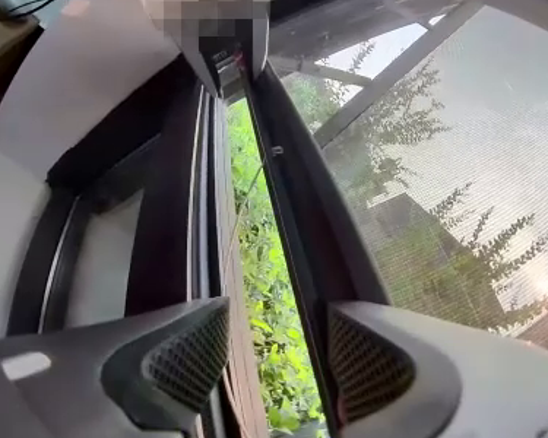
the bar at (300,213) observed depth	119 millimeters.
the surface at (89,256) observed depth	590 millimeters.
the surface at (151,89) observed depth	407 millimeters.
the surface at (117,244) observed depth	679 millimeters.
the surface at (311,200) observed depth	119 millimeters.
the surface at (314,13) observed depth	311 millimeters.
